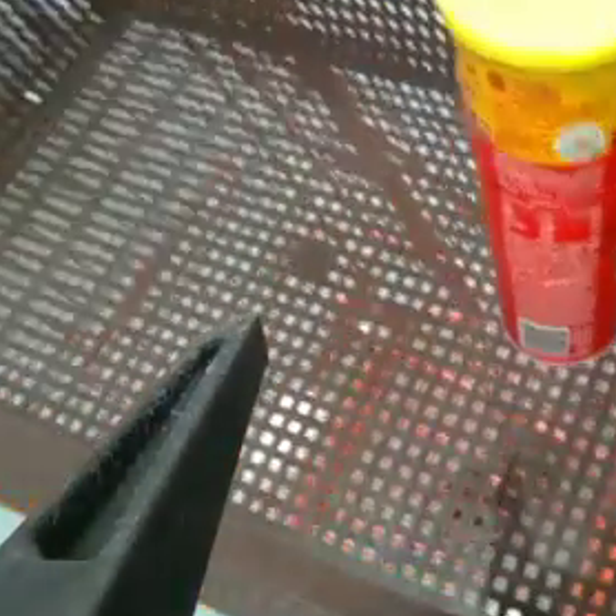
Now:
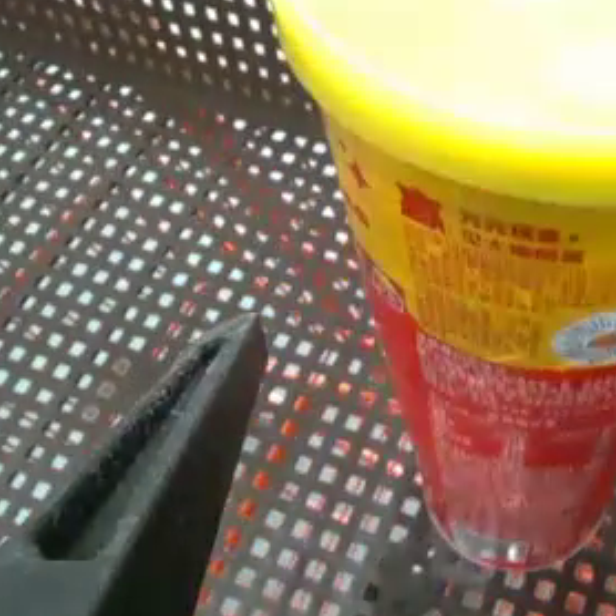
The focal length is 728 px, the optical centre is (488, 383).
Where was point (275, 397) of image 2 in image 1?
[397, 265]
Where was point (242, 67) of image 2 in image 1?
[364, 35]
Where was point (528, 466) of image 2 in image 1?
[557, 243]
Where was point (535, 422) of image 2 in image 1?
[555, 204]
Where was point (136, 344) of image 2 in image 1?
[300, 234]
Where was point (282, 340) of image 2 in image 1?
[399, 228]
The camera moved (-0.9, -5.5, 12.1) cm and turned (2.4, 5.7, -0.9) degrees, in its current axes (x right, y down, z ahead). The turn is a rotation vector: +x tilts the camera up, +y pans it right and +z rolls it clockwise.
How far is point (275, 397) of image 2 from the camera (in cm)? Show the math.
Same point in image 1: (397, 265)
Lens distortion: small
Without the rotation = (397, 265) rotated by (-2.4, -5.7, 0.9) degrees = (325, 292)
Parallax in y = 292 - 397 = -105 px
Pixels from centre = 292 - 383 = -91 px
Depth = (focal length * move down - pixels from centre * move ahead) / parallax = (728 * (-5.5) - (-91) * 12.1) / (-105) = (-4004 - (-1101.1)) / (-105) = -2902.9 / (-105) = 27.6 cm
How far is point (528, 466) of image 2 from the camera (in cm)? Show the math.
Same point in image 1: (557, 243)
Lens distortion: small
Without the rotation = (557, 243) rotated by (-2.4, -5.7, 0.9) degrees = (486, 275)
Parallax in y = 275 - 466 = -191 px
Pixels from centre = 275 - 383 = -108 px
Depth = (focal length * move down - pixels from centre * move ahead) / parallax = (728 * (-5.5) - (-108) * 12.1) / (-191) = (-4004 - (-1306.8)) / (-191) = -2697.2 / (-191) = 14.1 cm
